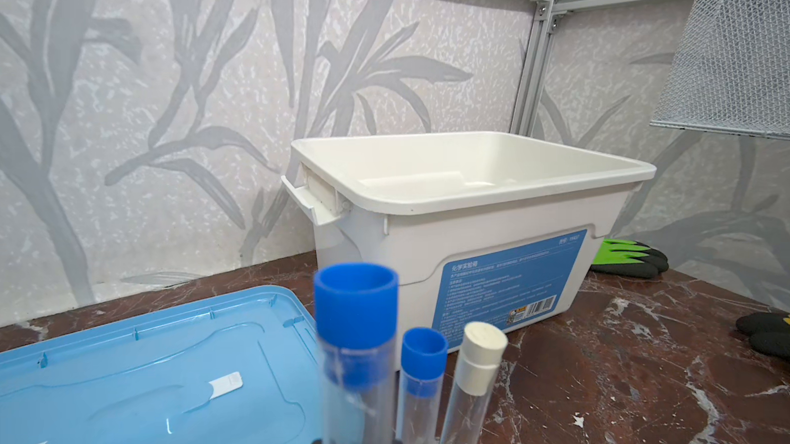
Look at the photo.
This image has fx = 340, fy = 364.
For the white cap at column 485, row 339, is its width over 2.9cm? no
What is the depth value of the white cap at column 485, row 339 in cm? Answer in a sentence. It's 12.0cm away.
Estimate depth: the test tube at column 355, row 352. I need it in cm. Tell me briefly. Looks like 5.7cm.
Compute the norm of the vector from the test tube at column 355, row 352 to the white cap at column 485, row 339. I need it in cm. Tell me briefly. Estimated: 7.8cm.
